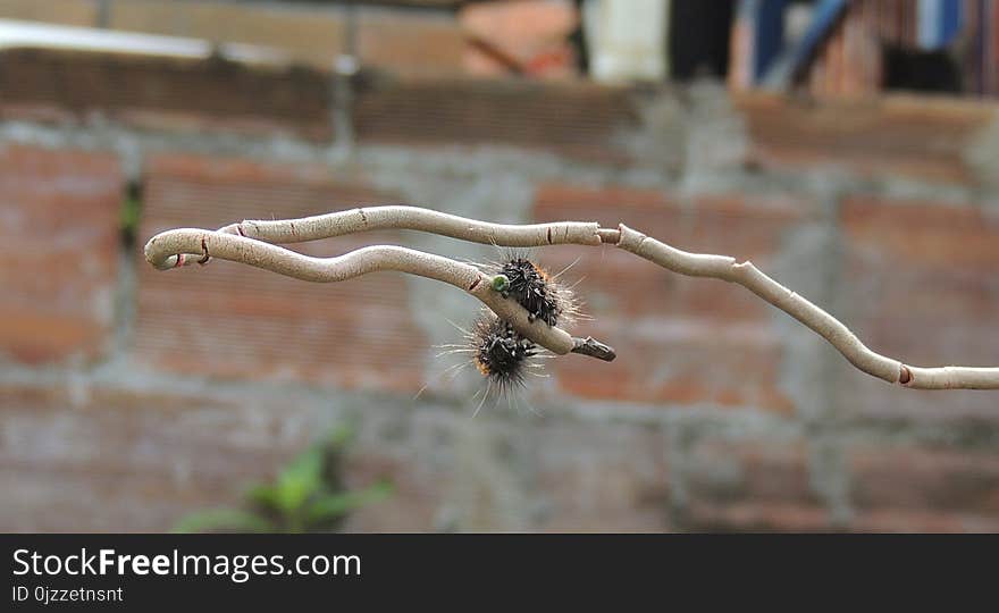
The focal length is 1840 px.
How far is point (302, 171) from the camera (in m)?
1.772
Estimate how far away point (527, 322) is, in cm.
96.4
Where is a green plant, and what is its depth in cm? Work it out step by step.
Pixel: (296, 496)
Endpoints: (174, 530), (385, 480)
Size in the image = √((385 - 174)² + (530 - 480)²) = 217 px
Physical size ≈ 20.2 cm
Depth = focal length × physical size / size in the image = 1840 × 20.2 / 217 = 171.3 cm
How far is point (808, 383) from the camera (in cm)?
179.1
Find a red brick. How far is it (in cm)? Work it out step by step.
Pixel: (269, 301)
Endpoints: (144, 217), (421, 369)
Size in the image = √((421 - 144)² + (369 - 217)²) = 316 px
Physical size ≈ 30.2 cm
Depth = focal length × physical size / size in the image = 1840 × 30.2 / 316 = 175.8 cm
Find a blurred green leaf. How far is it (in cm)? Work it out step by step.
Pixel: (224, 521)
Endpoints: (177, 522), (274, 526)
Size in the image = √((274 - 177)² + (526 - 522)²) = 97 px
Physical size ≈ 8.9 cm
Depth = focal length × physical size / size in the image = 1840 × 8.9 / 97 = 168.8 cm
